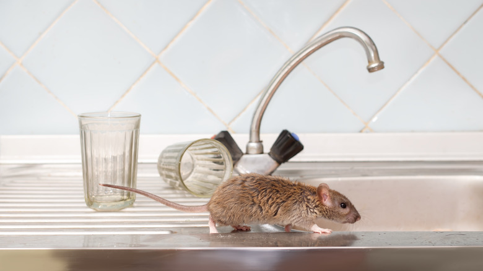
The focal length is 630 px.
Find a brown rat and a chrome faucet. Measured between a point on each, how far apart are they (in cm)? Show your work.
Brown rat: pixel (267, 203), depth ≈ 62.6 cm
Chrome faucet: pixel (254, 142), depth ≈ 79.0 cm
Gap in the image plane ≈ 5.9 cm
Depth gap = 79.0 − 62.6 = 16.4 cm
Distance = √(gap in the image plane² + depth gap²) = √(5.9² + 16.4²) = 17.4 cm
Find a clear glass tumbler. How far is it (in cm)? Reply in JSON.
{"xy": [109, 158], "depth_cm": 67.0}
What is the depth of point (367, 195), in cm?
79.9
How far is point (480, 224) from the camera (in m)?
0.79
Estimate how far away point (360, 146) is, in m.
0.90
